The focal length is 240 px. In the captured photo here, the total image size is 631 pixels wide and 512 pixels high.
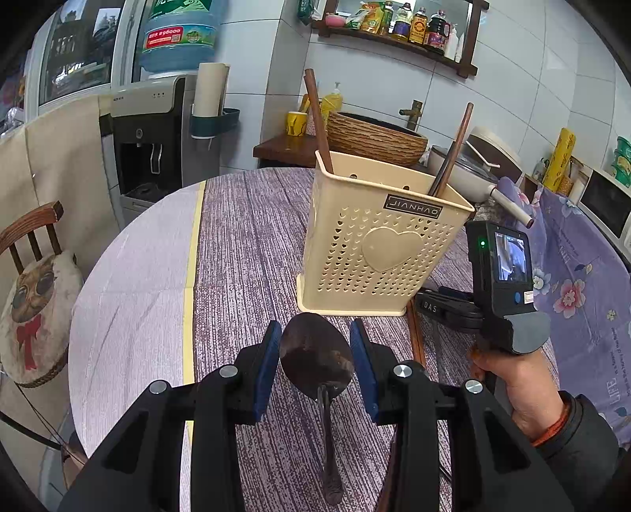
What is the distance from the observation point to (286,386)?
19.1 cm

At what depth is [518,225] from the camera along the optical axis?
0.60 m

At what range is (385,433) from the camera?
168 mm

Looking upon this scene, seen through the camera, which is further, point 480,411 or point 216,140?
point 216,140

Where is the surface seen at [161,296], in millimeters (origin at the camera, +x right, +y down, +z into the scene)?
(-174, 36, 229)

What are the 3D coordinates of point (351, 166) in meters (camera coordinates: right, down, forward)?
(0.033, -0.093, 0.215)

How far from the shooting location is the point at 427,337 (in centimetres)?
25.8

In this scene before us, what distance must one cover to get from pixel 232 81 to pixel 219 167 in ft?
1.15

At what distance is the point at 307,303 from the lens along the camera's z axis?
0.25 m

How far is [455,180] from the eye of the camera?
664mm

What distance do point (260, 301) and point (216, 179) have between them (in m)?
0.34

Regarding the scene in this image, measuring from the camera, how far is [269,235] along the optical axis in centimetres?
35.1

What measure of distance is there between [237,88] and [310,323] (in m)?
0.88

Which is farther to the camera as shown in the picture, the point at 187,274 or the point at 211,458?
the point at 187,274

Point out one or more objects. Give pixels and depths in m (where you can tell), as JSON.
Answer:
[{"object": "wooden chair", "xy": [29, 222]}, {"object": "metal spoon", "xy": [318, 357], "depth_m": 0.097}, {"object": "cream utensil holder", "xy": [379, 244], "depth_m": 0.197}]

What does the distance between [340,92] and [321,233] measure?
3.533 feet

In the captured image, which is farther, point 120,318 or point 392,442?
point 120,318

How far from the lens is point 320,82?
90.4 centimetres
